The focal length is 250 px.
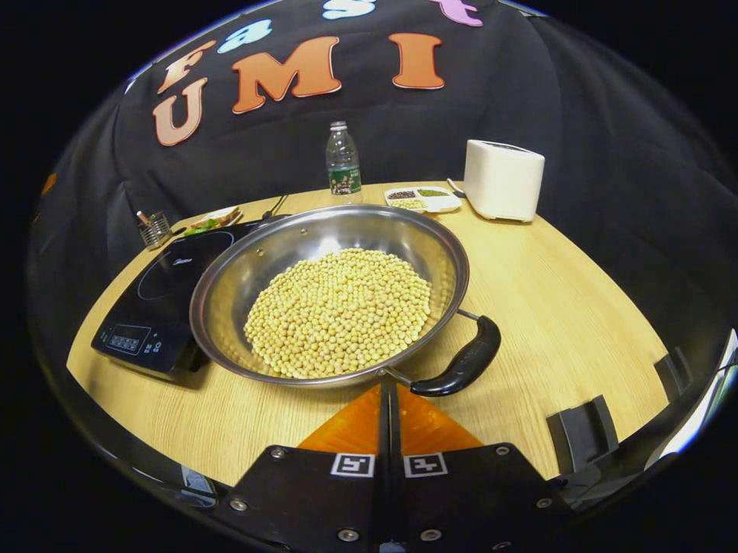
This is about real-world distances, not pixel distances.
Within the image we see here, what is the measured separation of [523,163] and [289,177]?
64.4 cm

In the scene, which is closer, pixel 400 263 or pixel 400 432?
pixel 400 432

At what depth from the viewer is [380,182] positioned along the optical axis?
27.90 inches

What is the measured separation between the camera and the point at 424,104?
538 millimetres

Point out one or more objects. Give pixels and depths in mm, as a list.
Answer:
- pot (330,292): 247 mm

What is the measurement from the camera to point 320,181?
27.63 inches

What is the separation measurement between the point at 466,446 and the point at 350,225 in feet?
0.907

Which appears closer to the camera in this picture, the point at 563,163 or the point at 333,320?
the point at 333,320

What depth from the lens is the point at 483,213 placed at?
38.9 cm

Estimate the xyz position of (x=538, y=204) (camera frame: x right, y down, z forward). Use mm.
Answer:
(574, -287, 660)

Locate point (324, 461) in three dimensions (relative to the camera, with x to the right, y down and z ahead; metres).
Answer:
(-0.017, 0.071, 0.059)

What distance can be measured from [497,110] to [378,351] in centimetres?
83.7

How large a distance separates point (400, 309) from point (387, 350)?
4.9 centimetres

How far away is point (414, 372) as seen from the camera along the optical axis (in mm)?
182

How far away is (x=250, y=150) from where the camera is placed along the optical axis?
610mm

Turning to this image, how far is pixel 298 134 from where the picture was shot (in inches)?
23.33

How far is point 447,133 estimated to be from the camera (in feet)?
1.959

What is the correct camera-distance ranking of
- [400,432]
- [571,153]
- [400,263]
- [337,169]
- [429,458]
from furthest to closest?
[571,153] → [337,169] → [400,263] → [400,432] → [429,458]
